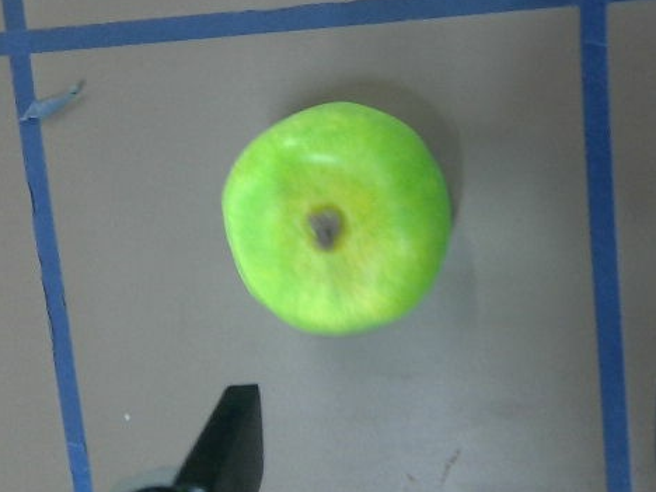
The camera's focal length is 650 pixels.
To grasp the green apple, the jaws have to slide left.
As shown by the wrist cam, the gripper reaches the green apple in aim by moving up.
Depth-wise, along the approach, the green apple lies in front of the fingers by 6.0 cm.
